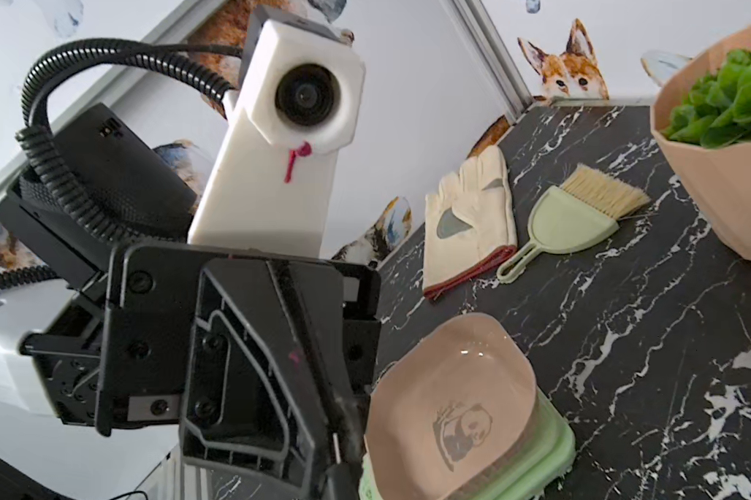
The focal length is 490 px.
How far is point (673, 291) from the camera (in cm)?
40.2
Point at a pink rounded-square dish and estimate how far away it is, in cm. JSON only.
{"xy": [452, 409], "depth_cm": 41.5}
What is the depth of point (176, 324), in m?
0.16
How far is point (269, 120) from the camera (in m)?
0.15
